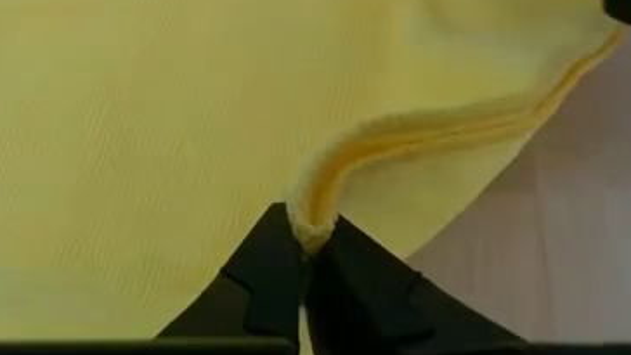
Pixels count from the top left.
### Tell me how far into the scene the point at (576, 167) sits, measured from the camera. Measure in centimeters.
It's about 19.2 centimeters away.

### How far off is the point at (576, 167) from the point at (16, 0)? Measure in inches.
My estimate is 7.8 inches.

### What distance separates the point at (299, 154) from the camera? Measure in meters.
Somewhere near 0.178 meters.

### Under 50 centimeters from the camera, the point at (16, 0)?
yes

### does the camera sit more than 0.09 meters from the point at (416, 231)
yes

